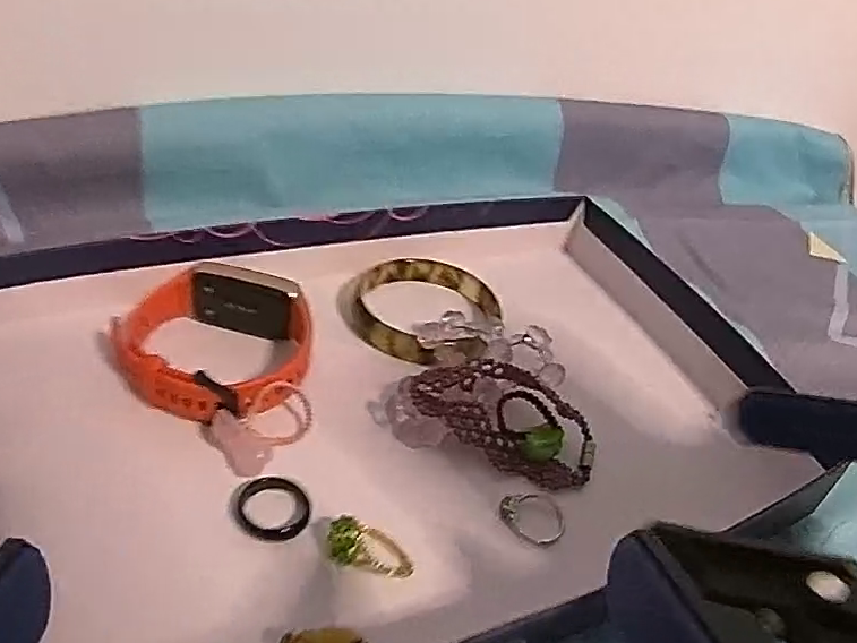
With the gripper opened to 10 cm, will the orange watch fit between the fingers? (yes/no)
yes
Camera distance of the orange watch, in centimeters?
about 25.7 cm
